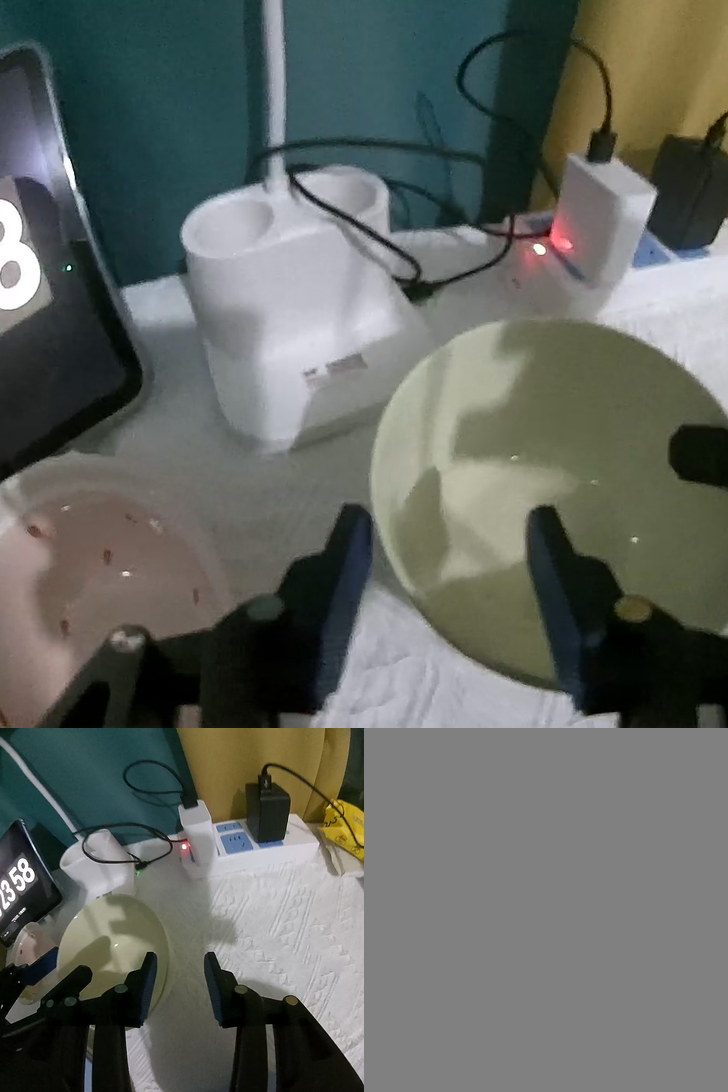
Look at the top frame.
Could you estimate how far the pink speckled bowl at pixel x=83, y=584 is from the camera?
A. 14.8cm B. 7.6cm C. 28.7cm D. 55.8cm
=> A.
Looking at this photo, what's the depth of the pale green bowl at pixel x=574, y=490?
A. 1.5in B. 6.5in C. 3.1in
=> B.
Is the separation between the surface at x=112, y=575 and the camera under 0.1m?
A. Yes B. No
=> B.
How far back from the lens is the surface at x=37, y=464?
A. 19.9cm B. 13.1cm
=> B.
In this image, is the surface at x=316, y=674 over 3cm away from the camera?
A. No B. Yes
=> B.
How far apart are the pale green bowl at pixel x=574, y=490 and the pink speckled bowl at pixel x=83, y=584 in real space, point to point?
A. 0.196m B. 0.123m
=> A.
